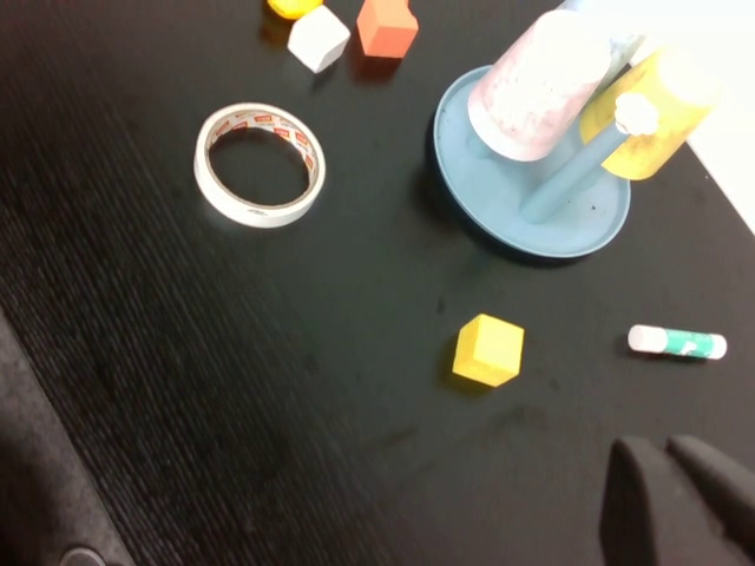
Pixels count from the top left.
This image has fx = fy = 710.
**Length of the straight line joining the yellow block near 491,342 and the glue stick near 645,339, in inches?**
5.6 inches.

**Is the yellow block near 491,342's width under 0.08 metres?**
Yes.

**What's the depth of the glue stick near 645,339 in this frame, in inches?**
21.2 inches.

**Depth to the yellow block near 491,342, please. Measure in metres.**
0.476 metres.

